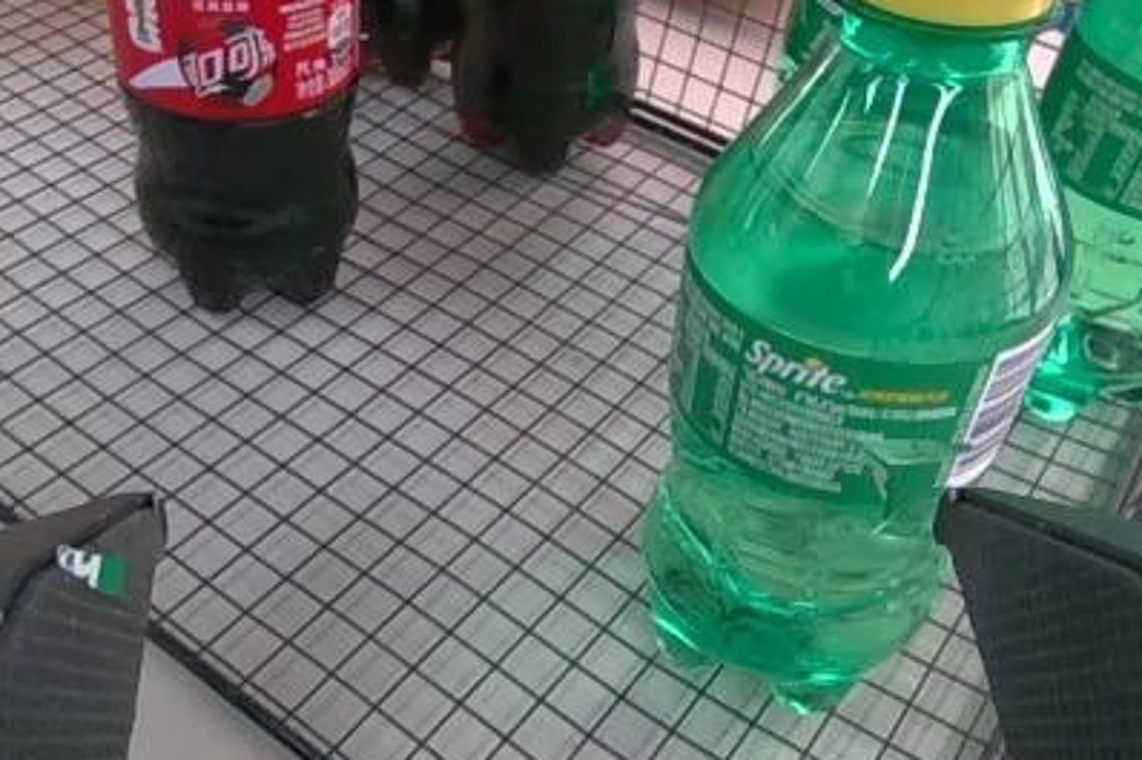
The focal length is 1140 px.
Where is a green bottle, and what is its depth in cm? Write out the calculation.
Pixel: (862, 314)
Opposite edges: (698, 190), (1045, 343)
Apparent span = sqrt((1045 - 698)^2 + (343 - 190)^2) = 379 px
Actual span: about 5.9 cm
Distance from the camera = focal length * actual span / apparent span = 1140 * 5.9 / 379 = 17.7 cm
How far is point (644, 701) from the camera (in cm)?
24.9
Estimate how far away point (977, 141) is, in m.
0.161
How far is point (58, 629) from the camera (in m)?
0.076
